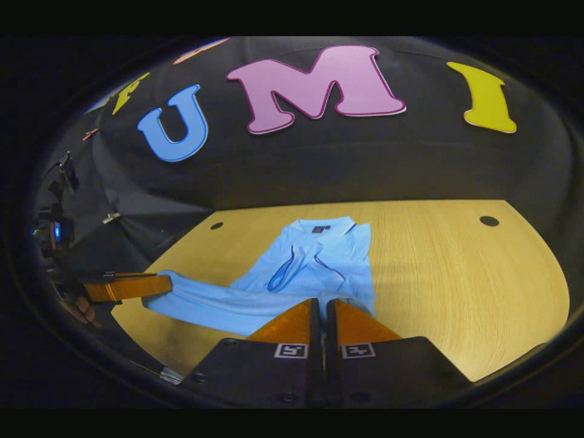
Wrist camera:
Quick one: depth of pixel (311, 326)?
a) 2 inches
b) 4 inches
b) 4 inches
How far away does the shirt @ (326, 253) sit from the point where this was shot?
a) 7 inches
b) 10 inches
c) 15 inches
c) 15 inches
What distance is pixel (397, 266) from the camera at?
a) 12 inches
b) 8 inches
a) 12 inches
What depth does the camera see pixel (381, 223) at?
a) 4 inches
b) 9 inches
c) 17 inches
c) 17 inches
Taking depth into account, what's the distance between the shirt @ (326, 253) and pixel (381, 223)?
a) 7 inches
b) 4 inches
a) 7 inches
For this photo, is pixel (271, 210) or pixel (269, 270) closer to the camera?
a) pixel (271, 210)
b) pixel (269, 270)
b) pixel (269, 270)
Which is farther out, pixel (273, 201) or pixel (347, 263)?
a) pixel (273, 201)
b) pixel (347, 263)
a) pixel (273, 201)
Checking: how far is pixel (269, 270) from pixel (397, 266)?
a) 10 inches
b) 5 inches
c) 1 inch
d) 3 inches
a) 10 inches
